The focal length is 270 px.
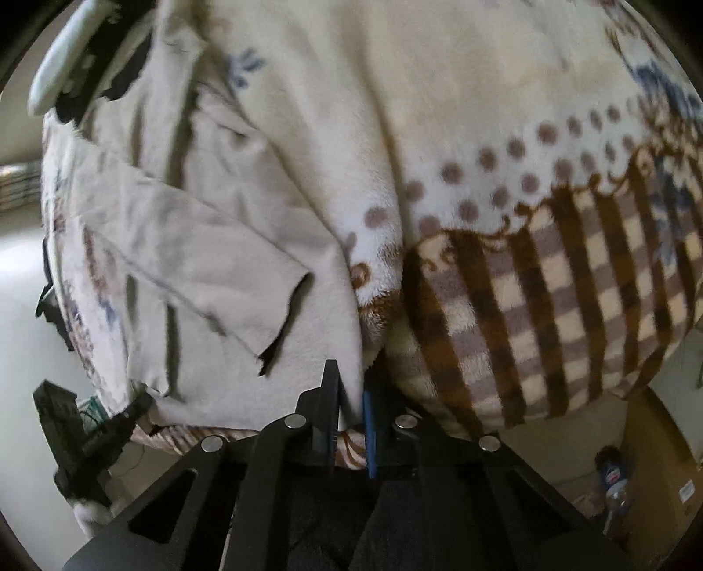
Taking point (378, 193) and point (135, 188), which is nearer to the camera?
point (378, 193)

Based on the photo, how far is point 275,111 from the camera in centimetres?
10.1

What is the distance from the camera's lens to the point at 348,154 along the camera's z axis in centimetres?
9.6

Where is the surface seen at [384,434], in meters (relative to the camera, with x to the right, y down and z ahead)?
(0.010, 0.040, 0.073)

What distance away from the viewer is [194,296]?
131mm

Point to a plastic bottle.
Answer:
(613, 476)

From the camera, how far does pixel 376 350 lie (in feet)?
0.346

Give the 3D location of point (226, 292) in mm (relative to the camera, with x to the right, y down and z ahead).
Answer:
(-61, -3, 124)

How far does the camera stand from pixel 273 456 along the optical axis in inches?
2.39

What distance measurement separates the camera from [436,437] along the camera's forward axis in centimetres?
6.8

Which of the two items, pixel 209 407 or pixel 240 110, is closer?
pixel 240 110

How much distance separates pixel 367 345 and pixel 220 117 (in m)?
0.136

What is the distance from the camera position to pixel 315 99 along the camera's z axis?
9.4 cm

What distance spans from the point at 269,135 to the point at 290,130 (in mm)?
11

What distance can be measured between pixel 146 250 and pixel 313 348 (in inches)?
4.85

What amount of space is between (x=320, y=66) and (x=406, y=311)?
0.373ft

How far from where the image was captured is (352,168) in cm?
9.7

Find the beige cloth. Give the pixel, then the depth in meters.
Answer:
[228,264], 0.121 meters
